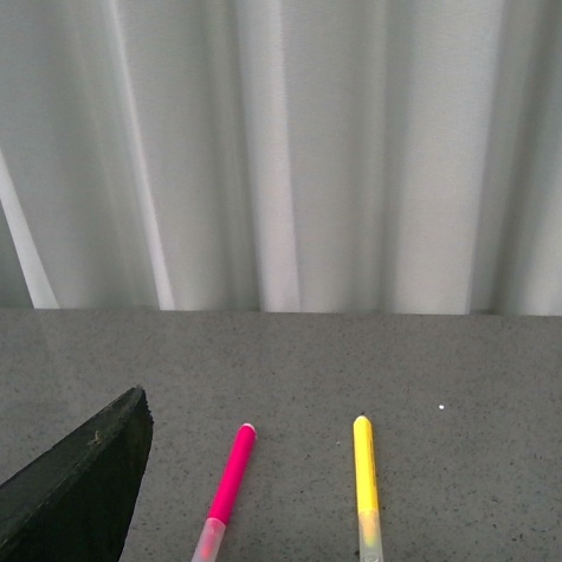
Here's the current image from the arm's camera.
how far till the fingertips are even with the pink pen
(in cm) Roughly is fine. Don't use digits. Sixteen centimetres
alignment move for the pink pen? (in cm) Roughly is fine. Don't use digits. Left by eight centimetres, down by twenty-six centimetres
